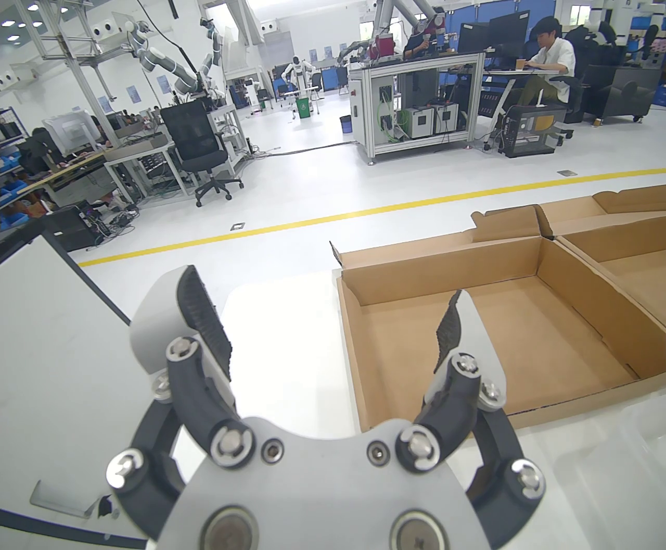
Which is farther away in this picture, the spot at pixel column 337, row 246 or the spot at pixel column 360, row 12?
the spot at pixel column 360, row 12

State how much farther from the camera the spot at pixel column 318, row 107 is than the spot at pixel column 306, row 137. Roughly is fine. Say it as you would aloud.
five feet

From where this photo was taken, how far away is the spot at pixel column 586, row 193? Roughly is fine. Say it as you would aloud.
six feet

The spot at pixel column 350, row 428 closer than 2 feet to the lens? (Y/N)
Y

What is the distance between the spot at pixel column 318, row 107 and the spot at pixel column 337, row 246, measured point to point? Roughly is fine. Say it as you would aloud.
nineteen feet

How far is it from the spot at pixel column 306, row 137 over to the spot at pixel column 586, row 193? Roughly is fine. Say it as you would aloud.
thirteen feet

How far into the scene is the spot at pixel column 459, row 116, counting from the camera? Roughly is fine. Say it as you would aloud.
nine feet

